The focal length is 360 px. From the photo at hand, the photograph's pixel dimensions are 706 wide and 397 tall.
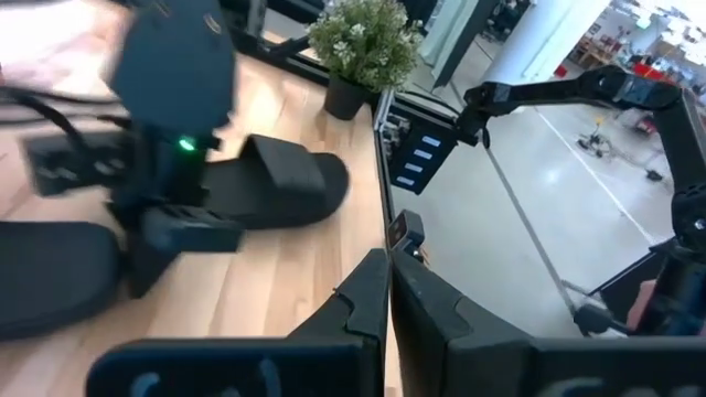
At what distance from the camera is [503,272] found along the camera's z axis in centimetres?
212.1

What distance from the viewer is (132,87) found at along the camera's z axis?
0.592 feet

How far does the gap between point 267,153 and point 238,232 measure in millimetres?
200

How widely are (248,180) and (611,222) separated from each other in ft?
12.756

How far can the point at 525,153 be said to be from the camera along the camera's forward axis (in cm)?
362.5

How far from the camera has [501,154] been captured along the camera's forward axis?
332.9cm

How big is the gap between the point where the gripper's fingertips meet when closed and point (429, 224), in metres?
2.066

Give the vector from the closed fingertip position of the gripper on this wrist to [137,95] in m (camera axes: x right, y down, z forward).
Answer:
(-0.123, -0.074, 0.073)

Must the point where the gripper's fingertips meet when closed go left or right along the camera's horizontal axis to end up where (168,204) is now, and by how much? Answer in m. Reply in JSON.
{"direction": "left", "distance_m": 0.138}

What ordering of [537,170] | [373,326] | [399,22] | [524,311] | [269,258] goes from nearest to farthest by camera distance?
[373,326]
[269,258]
[399,22]
[524,311]
[537,170]

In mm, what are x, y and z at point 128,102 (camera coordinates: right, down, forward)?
(-117, -51, 181)

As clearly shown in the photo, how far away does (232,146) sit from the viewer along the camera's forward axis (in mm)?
485

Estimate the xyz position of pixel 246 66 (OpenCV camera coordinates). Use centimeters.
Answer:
(-20.2, -24.8, 65.4)

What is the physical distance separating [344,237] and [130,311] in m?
0.243

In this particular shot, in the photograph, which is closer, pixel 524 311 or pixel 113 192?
pixel 113 192

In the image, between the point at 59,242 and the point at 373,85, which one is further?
the point at 373,85

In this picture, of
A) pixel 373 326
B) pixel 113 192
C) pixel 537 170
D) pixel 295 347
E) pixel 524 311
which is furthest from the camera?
pixel 537 170

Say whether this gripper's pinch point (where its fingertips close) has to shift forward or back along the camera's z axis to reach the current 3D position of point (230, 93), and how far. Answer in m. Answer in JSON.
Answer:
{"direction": "forward", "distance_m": 0.103}

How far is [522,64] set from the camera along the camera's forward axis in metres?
3.714

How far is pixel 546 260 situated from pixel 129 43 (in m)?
2.686

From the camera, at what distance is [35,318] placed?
0.832 feet

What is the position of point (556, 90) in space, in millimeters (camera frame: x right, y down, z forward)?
(367, -203, 650)

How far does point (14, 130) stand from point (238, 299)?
0.932ft

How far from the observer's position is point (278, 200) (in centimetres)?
41.0

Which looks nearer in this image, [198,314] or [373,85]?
[198,314]

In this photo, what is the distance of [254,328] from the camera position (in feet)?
1.068

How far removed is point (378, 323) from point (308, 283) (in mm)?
332
